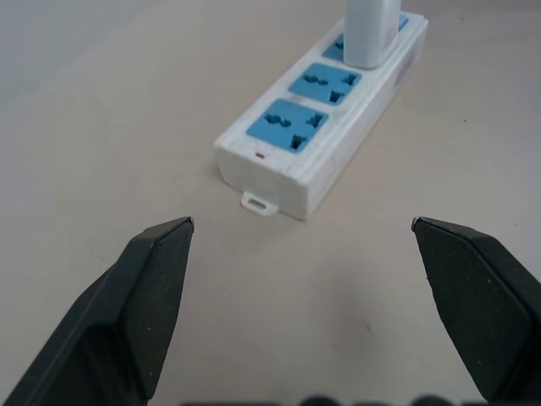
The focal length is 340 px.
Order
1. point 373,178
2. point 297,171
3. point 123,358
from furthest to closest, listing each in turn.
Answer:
point 373,178 > point 297,171 > point 123,358

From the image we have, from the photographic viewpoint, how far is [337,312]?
145 mm

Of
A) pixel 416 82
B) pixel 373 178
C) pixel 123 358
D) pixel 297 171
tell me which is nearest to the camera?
pixel 123 358

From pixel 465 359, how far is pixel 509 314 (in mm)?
21

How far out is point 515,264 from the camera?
0.225ft

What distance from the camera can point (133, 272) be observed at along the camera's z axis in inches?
2.62

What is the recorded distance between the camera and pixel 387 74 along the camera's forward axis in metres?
0.195

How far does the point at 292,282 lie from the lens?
0.525ft

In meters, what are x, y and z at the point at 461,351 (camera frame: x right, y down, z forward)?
(0.045, 0.035, 0.078)

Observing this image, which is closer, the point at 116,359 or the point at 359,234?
the point at 116,359

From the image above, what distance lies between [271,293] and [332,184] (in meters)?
0.076

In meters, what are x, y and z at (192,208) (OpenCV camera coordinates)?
(-0.046, 0.003, 0.195)

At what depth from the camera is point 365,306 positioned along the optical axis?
143mm

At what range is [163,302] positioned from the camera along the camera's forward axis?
0.077m

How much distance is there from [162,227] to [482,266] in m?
0.076

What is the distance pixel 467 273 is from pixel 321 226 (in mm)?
106

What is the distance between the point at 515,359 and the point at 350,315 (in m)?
0.084

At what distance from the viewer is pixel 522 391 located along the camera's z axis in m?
0.062

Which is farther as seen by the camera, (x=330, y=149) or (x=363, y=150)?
(x=363, y=150)

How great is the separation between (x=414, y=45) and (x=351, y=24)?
0.208 ft

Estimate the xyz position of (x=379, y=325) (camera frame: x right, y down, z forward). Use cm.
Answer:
(4.5, 5.0, 13.6)

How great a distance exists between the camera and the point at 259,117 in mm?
184

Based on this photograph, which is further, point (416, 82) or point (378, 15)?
point (416, 82)
